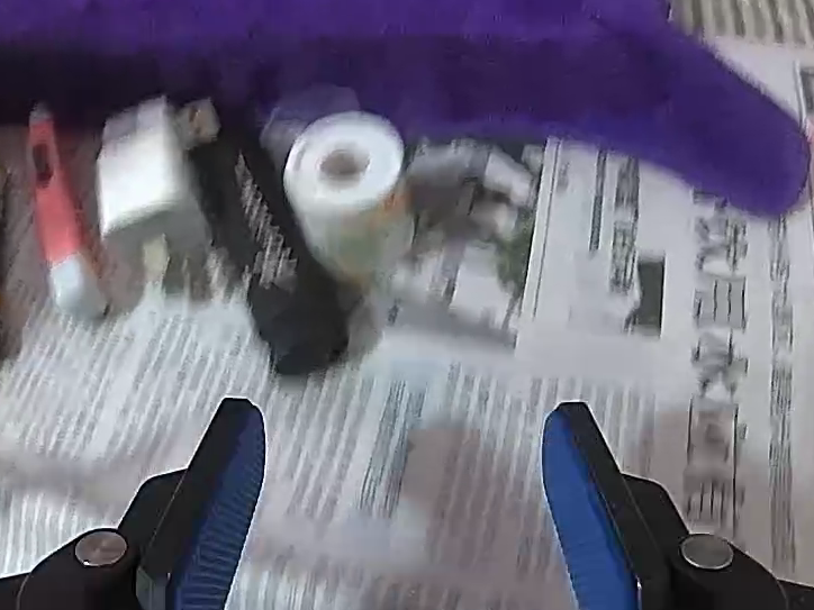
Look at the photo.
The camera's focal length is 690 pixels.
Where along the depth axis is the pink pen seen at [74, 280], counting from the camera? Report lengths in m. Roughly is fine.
Approx. 0.17 m.

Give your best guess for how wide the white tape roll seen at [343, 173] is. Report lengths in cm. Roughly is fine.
Approx. 3 cm.

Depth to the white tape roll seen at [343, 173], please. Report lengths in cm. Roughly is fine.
Approx. 17 cm.

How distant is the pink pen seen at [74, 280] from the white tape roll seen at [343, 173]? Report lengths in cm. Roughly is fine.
Approx. 8 cm.

